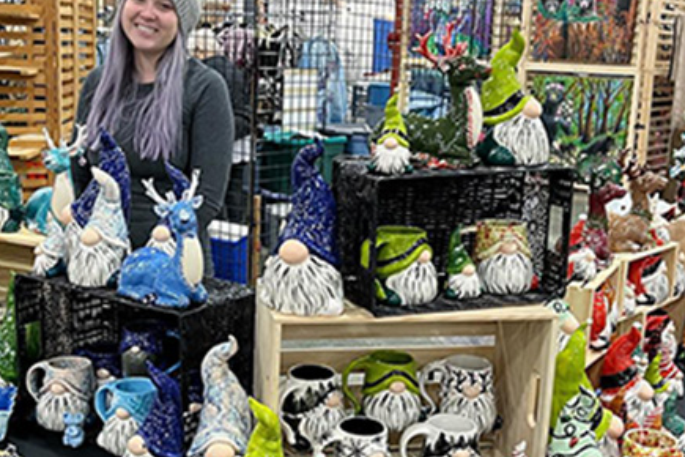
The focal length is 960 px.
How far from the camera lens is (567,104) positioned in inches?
175

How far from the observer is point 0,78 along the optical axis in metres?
3.52

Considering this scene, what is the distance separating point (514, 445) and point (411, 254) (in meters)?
0.45

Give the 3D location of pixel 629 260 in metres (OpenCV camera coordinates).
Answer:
(0.70, 0.08, 2.41)

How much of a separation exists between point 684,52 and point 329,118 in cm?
360

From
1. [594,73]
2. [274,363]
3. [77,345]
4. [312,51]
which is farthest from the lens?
[312,51]

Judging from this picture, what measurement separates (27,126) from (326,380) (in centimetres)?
227

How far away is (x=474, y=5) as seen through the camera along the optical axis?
5082mm

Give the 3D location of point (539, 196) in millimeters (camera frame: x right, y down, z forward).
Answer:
(378, -61, 1891)

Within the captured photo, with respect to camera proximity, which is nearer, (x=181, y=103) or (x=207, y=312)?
(x=207, y=312)

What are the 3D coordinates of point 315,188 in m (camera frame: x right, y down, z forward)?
(-0.05, -0.07, 1.68)

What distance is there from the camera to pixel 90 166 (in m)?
2.11

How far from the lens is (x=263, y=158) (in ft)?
19.9

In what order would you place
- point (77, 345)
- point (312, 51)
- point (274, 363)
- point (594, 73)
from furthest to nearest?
1. point (312, 51)
2. point (594, 73)
3. point (77, 345)
4. point (274, 363)

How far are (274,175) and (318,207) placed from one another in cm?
458

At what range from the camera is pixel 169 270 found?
173cm

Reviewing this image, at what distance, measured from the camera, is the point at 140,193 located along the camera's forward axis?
84.8 inches

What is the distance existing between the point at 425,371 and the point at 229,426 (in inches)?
17.7

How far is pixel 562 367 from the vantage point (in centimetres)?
175

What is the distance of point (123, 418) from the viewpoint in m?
1.75

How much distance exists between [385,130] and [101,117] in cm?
79

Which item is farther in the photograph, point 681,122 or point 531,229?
point 681,122

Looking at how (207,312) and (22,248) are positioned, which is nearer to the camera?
(207,312)
